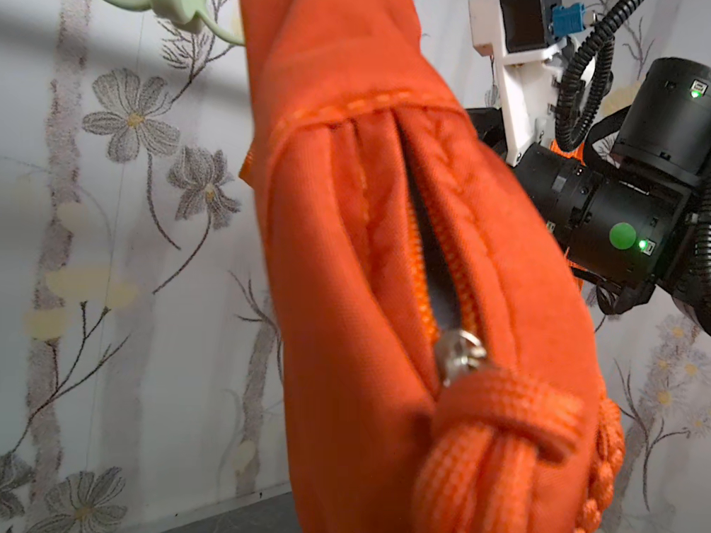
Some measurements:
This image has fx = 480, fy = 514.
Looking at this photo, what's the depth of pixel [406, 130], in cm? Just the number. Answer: 9.5
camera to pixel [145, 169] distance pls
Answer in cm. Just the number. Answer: 63.2
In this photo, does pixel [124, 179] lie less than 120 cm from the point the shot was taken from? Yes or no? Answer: Yes
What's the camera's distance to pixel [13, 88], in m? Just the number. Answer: 0.555
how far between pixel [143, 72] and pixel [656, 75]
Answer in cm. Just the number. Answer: 55.5
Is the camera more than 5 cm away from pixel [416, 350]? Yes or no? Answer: Yes
